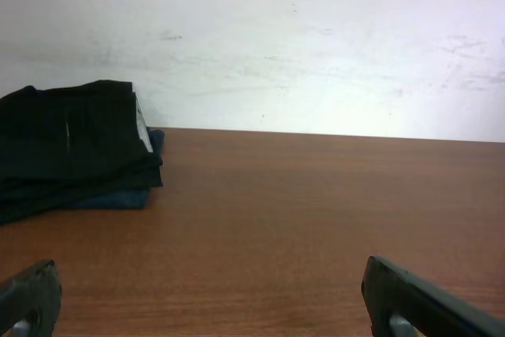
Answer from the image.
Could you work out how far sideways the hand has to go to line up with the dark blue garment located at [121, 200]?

left: 11.4 centimeters

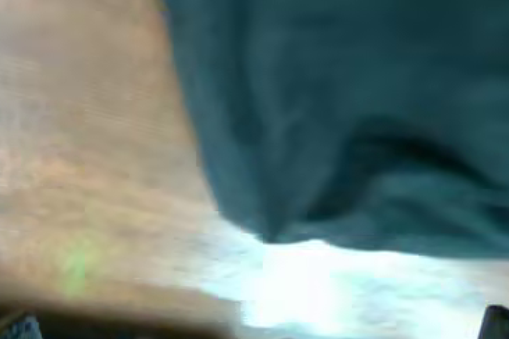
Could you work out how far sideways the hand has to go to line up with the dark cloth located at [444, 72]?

right: 7.8 centimeters

